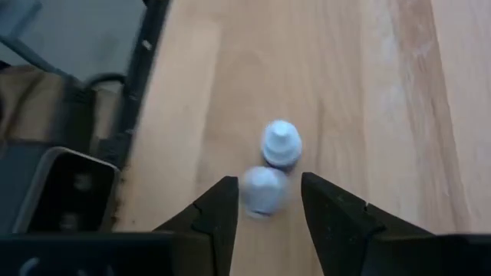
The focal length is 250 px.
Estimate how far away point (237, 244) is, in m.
0.128
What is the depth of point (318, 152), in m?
0.140
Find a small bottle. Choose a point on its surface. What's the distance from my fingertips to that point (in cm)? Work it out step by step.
Where the fingertips would meet: pixel (271, 181), depth: about 10.9 cm
Small bottle: pixel (281, 140), depth: about 9.9 cm
Forward = object depth - fingertip depth = 9.9 - 10.9 = -1.0 cm
Right of the fingertips: about 0.3 cm
Down from the fingertips: about -1.8 cm
Total distance = sqrt(forward^2 + right^2 + down^2) = sqrt((-1.0)^2 + 0.3^2 + (-1.8)^2) = 2.1 cm
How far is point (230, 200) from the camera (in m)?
0.081
